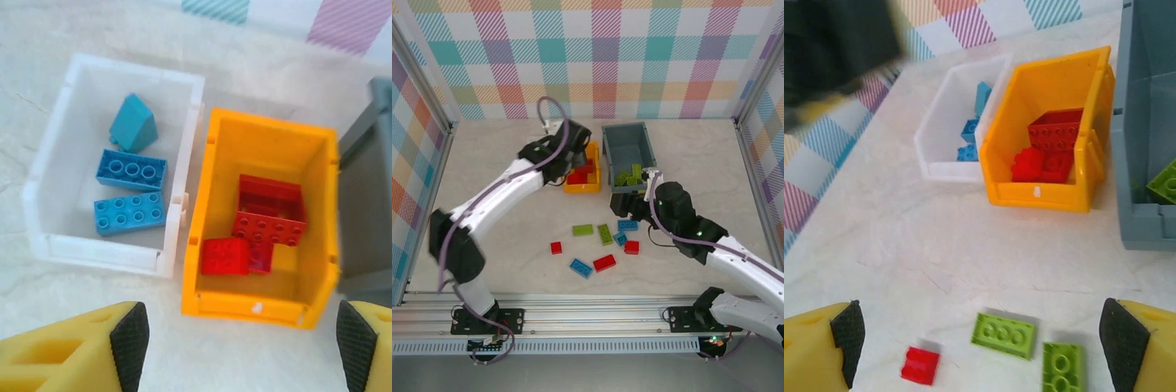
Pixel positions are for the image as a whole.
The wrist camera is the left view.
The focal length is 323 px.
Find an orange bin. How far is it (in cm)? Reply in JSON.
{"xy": [245, 308], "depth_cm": 27.3}
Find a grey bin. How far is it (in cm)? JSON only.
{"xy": [375, 204], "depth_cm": 26.7}
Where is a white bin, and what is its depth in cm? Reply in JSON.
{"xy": [56, 246], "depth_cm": 26.4}
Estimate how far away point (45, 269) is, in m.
0.30
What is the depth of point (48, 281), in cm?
29.4
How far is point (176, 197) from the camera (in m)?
0.26
